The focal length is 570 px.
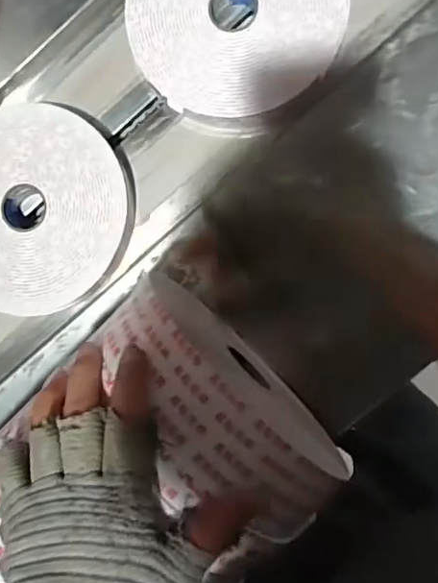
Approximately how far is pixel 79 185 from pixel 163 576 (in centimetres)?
31.5

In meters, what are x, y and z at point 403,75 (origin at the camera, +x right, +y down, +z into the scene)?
(0.151, -0.177, 0.461)

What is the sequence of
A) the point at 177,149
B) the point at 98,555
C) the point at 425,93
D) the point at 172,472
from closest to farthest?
the point at 98,555 < the point at 172,472 < the point at 425,93 < the point at 177,149

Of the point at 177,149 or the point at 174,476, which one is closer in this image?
the point at 174,476

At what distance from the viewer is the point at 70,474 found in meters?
0.293

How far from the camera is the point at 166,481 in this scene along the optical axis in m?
0.307

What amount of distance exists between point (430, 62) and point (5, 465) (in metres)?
0.430

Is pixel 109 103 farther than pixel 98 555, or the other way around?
pixel 109 103

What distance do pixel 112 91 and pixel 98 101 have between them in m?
0.016

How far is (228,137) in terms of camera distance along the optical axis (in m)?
0.496

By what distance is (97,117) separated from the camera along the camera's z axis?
507 millimetres

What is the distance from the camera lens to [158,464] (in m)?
0.305

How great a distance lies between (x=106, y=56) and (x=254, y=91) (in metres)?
0.142

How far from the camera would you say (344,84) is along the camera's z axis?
46.4 cm

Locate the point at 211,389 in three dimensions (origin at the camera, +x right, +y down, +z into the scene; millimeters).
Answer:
(-4, 52, 304)

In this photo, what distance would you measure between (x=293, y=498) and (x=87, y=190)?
29.6cm

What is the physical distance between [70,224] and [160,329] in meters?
0.201

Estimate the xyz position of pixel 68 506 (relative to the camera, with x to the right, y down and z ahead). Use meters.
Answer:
(-0.075, 0.106, 0.285)

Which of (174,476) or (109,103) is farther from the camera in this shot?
(109,103)

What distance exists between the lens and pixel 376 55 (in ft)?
1.510

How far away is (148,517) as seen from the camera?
284 millimetres

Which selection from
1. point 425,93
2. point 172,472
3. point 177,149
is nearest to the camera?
point 172,472

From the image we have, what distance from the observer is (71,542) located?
27.7 cm
